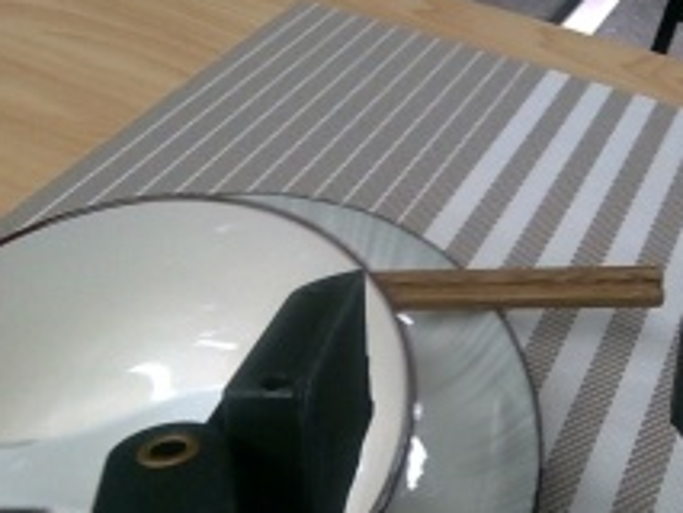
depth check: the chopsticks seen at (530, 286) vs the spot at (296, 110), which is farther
The spot at (296, 110), it's more distant.
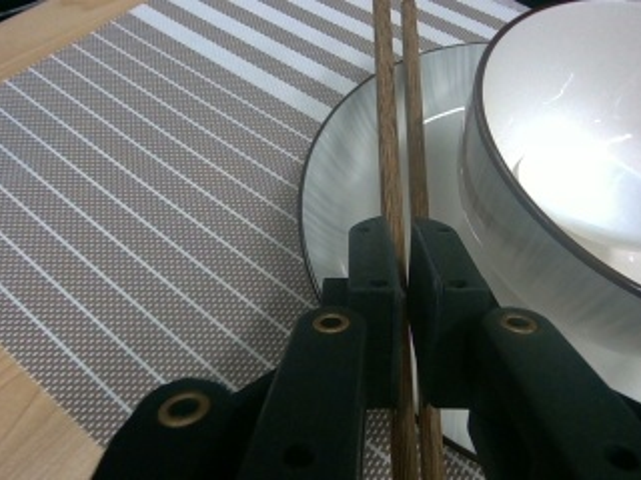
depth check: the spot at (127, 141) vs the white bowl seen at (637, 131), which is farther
The spot at (127, 141), it's more distant.
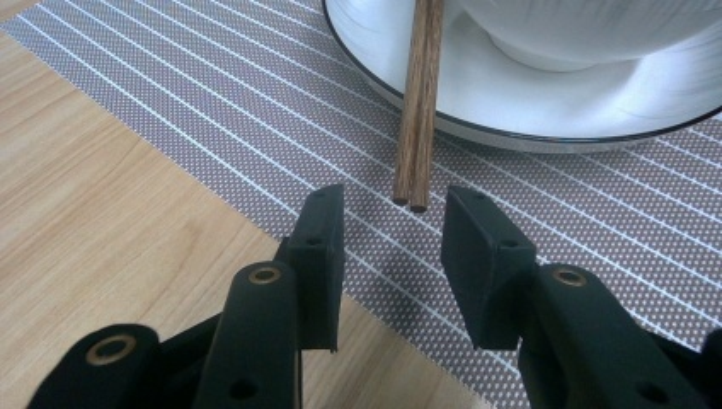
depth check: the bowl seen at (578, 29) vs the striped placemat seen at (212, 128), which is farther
The striped placemat, it's more distant.
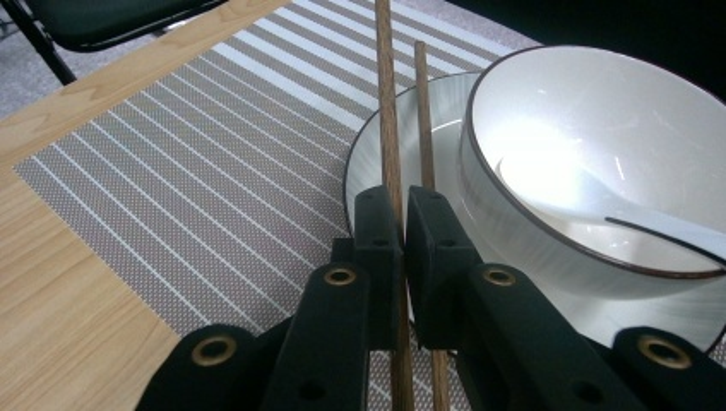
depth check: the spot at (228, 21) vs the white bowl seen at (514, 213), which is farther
The spot at (228, 21), it's more distant.
